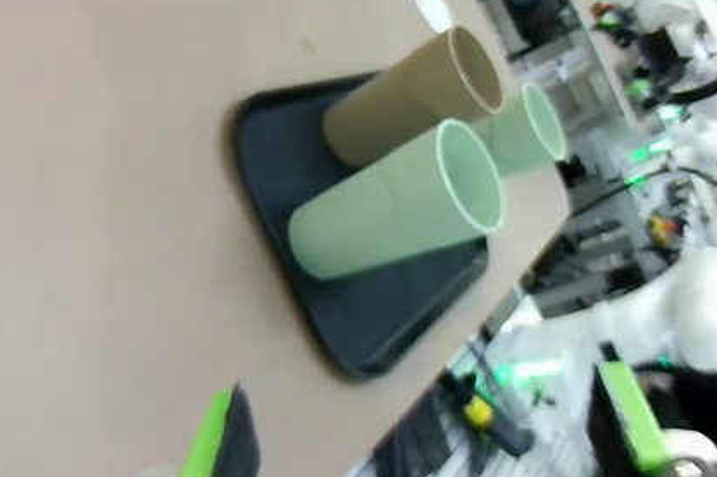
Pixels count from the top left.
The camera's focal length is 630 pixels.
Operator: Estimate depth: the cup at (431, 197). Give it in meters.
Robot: Somewhere near 0.414 meters.
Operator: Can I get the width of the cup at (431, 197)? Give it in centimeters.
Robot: Roughly 7.1 centimeters.
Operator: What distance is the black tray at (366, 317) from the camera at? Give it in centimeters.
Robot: I'd say 54.5 centimeters.
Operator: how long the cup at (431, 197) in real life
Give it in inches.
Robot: Around 6.8 inches long.
